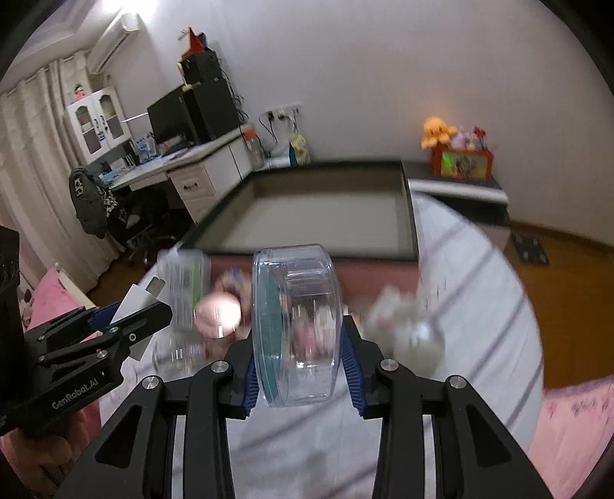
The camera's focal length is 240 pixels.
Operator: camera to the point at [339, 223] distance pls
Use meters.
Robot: 0.326 m
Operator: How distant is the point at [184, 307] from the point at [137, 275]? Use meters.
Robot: 1.947 m
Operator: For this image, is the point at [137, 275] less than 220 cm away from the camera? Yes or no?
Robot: yes
